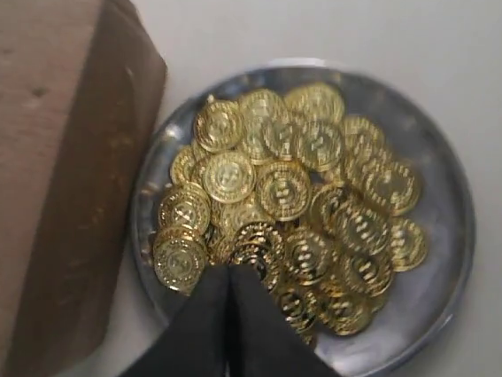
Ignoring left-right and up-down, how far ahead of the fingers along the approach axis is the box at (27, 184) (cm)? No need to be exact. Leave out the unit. 7
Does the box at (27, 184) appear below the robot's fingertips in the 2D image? no
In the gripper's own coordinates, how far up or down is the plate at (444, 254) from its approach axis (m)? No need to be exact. 0.06 down
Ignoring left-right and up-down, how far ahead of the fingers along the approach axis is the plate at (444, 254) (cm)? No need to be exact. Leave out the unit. 12
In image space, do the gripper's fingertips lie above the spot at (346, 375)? yes
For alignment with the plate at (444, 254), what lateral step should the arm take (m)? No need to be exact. 0.12 right
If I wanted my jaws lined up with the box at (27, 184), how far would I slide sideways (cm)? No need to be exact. 9 left
